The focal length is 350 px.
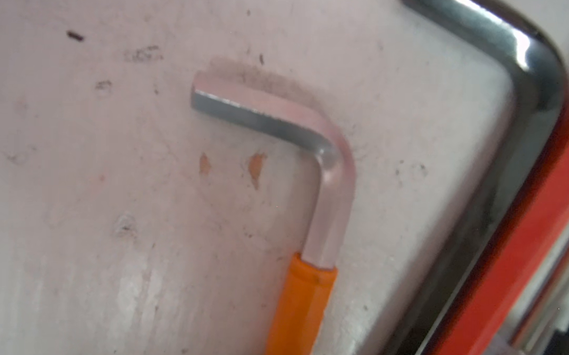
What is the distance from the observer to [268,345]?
0.088 meters

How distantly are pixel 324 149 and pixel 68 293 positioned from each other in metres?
0.073

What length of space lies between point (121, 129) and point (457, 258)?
0.281 ft

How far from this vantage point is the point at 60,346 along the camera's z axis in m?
0.089

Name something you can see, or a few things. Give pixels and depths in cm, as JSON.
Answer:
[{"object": "red pencil", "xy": [522, 265], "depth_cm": 8.3}, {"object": "black hex key", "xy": [522, 62], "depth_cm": 8.2}, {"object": "small hex key", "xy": [302, 308], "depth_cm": 8.4}]

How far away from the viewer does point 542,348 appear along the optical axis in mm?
95

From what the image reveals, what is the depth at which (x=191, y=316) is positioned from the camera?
0.296ft

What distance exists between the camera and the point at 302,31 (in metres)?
0.080

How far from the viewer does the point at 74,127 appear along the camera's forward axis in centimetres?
8.0

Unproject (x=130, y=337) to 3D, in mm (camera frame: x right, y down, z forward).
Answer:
(-41, 40, 90)

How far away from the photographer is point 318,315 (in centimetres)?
8.6

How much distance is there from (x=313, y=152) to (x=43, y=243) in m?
0.070

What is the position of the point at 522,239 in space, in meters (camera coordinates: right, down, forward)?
(0.054, 0.013, 0.084)

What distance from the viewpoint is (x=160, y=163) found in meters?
0.083

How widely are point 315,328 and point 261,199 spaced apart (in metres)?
0.033
